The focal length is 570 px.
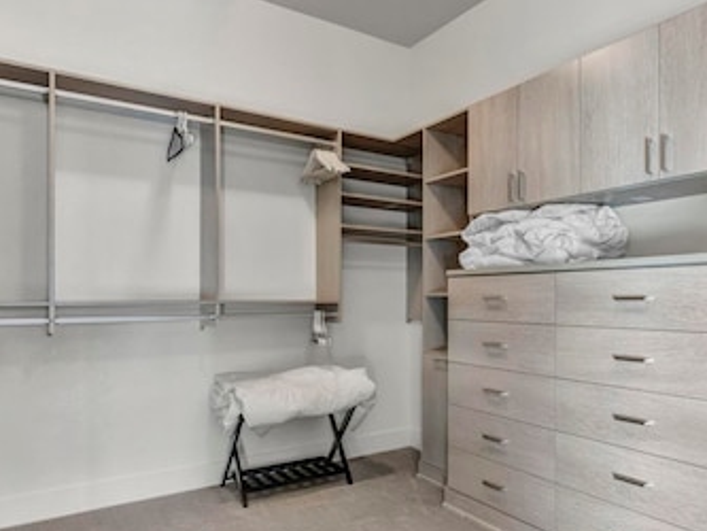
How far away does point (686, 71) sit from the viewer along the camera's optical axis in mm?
1844

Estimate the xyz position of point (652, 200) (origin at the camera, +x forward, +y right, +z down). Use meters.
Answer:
(2.28, 1.31, -0.29)

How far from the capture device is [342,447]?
3.58 meters

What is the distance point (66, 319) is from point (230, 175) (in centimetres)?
113

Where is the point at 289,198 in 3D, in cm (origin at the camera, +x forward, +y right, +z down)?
(364, -34, -40)

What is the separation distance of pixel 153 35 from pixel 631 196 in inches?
105

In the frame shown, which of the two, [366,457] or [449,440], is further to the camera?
[366,457]

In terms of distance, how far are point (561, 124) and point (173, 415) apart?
2.53m

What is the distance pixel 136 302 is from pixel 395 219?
165cm

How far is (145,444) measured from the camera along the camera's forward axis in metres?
3.28

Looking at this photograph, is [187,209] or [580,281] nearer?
[580,281]

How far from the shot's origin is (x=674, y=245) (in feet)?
7.21

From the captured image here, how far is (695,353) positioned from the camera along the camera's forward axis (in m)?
1.63

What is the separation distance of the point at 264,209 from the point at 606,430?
236cm

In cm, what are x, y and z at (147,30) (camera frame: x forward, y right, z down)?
(341, -103, -124)

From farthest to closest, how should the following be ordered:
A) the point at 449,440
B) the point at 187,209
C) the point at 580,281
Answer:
the point at 187,209
the point at 449,440
the point at 580,281

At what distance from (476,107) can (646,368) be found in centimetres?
165

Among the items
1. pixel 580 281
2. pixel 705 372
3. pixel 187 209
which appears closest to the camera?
pixel 705 372

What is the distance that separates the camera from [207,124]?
132 inches

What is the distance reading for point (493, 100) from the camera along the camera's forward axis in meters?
2.79

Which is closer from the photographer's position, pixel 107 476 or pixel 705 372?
pixel 705 372

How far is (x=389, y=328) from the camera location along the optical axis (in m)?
3.91

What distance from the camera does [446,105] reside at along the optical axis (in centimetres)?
378
